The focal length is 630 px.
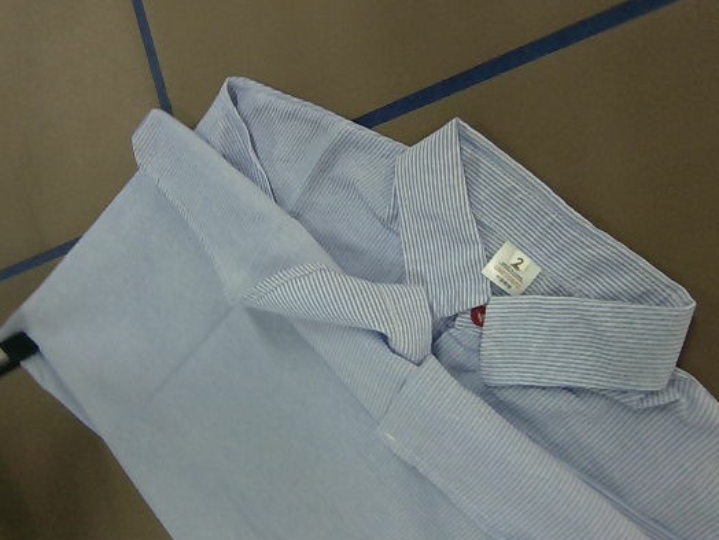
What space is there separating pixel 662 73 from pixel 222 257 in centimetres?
28.3

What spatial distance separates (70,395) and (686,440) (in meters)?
0.461

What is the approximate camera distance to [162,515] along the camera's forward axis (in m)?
0.496

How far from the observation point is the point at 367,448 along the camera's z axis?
1.339ft

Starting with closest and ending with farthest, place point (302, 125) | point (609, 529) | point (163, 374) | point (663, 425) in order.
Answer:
1. point (609, 529)
2. point (663, 425)
3. point (302, 125)
4. point (163, 374)

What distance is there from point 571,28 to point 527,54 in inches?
1.01

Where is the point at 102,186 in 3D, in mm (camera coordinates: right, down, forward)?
(-212, -69, 519)

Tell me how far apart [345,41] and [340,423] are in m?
0.245

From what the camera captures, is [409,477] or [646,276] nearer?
[646,276]

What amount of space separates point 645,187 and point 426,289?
0.425 feet

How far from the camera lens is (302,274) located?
0.367m

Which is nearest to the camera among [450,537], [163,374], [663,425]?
[663,425]

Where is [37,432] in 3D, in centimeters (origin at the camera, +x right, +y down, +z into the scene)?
(-30.1, 15.1, 59.4)

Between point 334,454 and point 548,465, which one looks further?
point 334,454

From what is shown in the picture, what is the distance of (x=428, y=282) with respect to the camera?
0.374m

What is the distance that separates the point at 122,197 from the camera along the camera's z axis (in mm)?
497

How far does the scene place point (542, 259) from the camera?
0.352 m

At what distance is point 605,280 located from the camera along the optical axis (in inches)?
13.31

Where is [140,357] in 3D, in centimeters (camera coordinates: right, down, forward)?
(-17.1, 6.9, 49.6)

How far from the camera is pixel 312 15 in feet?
1.337

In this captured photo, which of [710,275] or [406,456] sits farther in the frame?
[406,456]

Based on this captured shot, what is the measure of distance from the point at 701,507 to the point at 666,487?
18mm

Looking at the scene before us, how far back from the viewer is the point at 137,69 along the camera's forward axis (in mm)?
488
